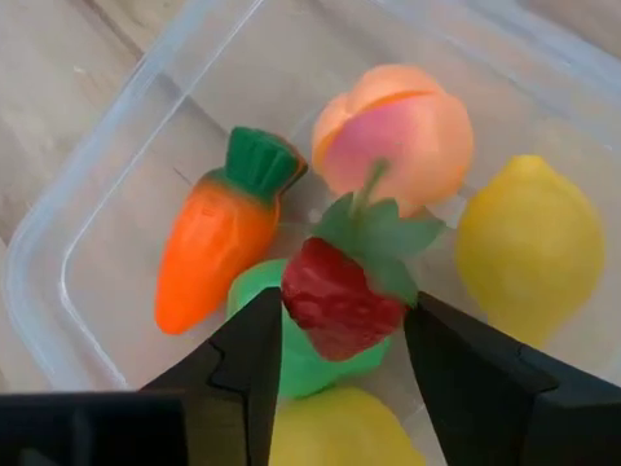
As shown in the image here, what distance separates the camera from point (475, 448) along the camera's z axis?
0.074 meters

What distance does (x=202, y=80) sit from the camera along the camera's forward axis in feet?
0.707

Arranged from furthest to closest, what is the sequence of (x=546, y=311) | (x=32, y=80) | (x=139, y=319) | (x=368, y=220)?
(x=32, y=80) > (x=139, y=319) > (x=546, y=311) > (x=368, y=220)

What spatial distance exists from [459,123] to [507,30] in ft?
0.251

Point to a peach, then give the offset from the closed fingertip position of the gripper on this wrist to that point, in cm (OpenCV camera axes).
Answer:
[395, 131], offset (1.8, -5.0, 1.9)

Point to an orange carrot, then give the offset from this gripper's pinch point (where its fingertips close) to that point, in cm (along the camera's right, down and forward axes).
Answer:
[211, 253], offset (-4.4, -1.2, 4.6)

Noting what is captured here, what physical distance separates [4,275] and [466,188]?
0.826 ft

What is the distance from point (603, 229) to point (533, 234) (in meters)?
0.051

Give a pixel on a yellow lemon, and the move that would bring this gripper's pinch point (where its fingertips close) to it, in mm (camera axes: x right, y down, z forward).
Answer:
(531, 246), offset (59, -16, 18)

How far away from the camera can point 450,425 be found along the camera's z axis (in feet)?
0.269

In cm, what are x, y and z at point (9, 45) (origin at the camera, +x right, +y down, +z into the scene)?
(-19.3, -12.0, 26.2)

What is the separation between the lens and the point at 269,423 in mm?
81

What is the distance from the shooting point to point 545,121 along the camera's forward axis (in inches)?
6.61

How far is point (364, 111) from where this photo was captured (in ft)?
0.431

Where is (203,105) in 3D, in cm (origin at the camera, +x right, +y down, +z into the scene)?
(-5.5, -6.5, 21.3)

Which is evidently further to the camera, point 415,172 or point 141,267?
point 141,267

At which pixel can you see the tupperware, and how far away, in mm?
[82,227], 224 mm

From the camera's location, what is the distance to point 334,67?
0.643ft

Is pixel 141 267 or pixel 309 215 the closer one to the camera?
pixel 309 215

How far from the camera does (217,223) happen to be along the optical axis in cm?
15.5

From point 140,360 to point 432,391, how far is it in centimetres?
16.1

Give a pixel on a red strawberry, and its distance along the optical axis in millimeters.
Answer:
(340, 304), 93 millimeters
